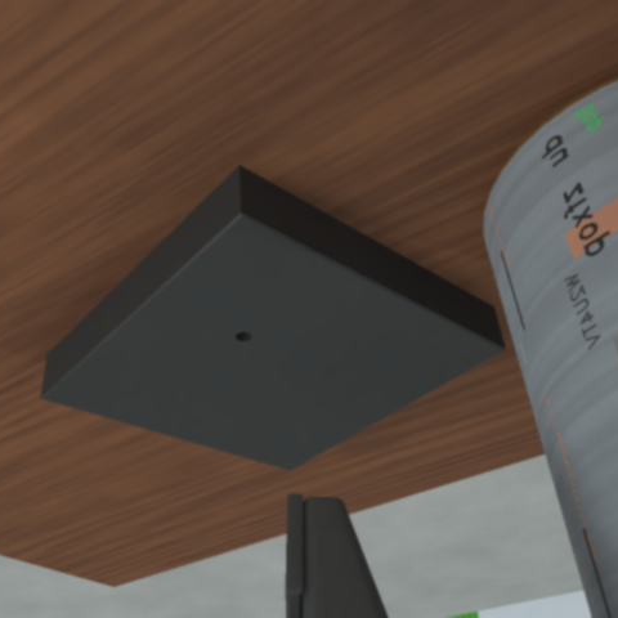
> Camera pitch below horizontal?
36°
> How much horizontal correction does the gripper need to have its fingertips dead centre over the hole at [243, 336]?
2.2 inches
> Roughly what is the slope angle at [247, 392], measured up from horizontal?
0°
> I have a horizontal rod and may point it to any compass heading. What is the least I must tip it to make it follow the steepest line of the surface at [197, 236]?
90°
